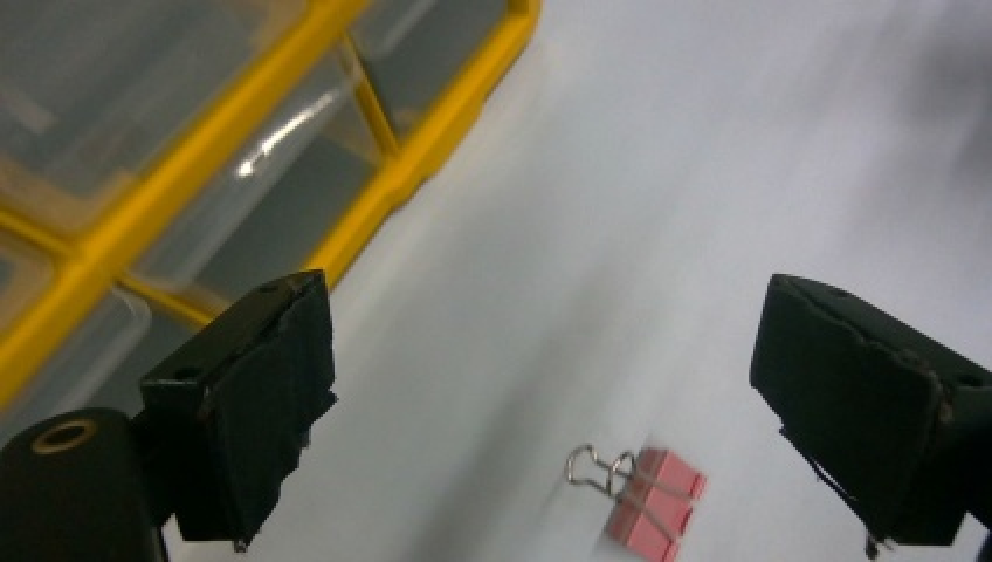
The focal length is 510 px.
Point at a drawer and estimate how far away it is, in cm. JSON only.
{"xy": [115, 64], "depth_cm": 13.9}
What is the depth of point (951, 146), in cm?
27.1
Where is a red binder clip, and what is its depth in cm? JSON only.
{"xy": [658, 492], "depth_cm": 20.6}
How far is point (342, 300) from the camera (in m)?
0.27
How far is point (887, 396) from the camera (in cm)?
6.6
